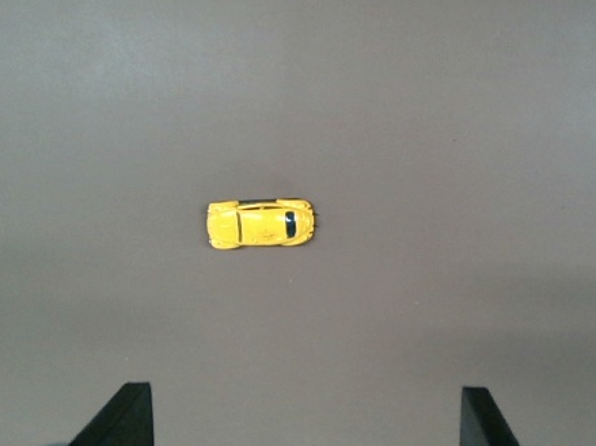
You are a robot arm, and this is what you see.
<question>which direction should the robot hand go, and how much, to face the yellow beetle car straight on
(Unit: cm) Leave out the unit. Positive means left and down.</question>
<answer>[4.6, -0.6]</answer>
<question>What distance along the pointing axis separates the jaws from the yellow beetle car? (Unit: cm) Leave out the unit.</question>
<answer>34.2</answer>
